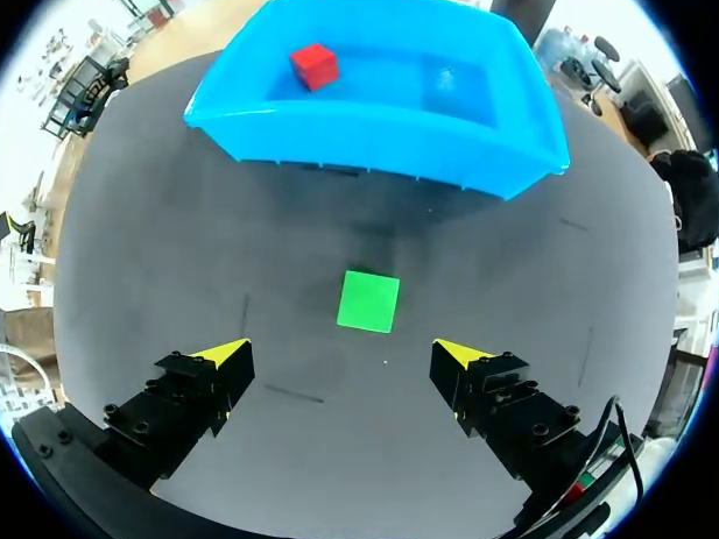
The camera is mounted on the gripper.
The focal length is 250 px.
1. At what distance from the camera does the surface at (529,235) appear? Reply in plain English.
I'd say 6.1 inches.
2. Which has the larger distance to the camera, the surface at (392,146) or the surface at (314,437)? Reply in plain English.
the surface at (314,437)
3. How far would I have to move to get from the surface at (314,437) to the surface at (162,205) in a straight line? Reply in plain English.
The distance is about 9.4 inches.
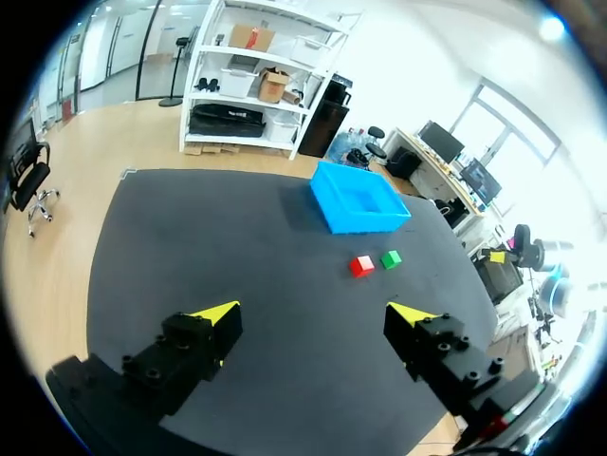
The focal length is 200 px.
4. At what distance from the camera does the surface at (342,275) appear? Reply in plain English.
I'd say 14.0 inches.
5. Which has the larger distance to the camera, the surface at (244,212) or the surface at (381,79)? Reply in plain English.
the surface at (381,79)
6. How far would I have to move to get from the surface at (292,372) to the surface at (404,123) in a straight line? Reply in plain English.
The distance is about 125.0 inches.
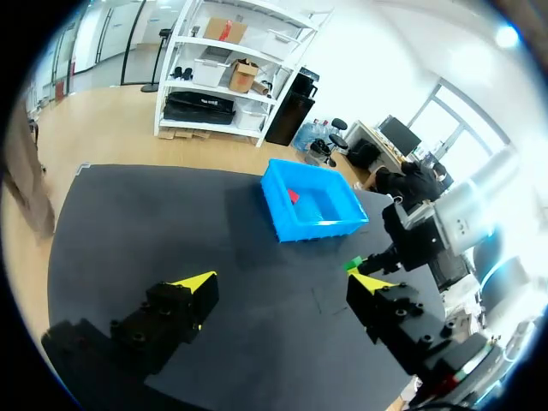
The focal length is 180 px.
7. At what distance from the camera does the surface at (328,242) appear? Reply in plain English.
I'd say 15.7 inches.
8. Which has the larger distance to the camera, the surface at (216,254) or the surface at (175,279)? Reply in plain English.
the surface at (216,254)
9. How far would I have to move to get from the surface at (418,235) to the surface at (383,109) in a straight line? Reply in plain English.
The distance is about 121.5 inches.
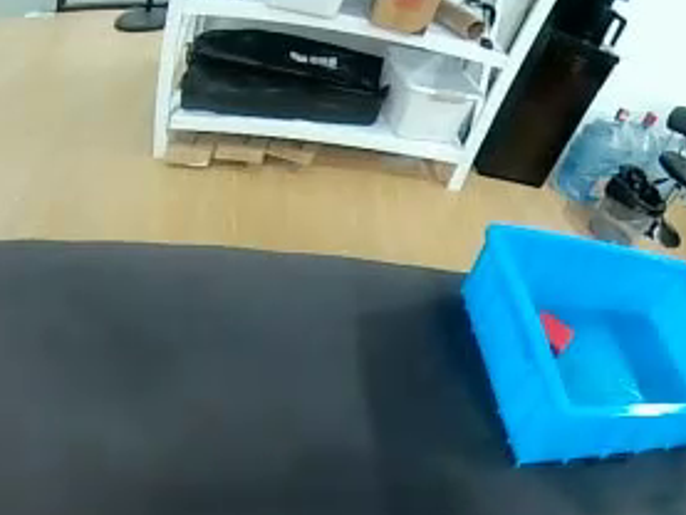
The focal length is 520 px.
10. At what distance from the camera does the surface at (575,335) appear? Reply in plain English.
I'd say 15.7 inches.
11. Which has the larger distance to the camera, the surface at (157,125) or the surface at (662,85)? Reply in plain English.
the surface at (662,85)
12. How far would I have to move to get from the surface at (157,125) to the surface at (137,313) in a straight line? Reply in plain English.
The distance is about 60.5 inches.
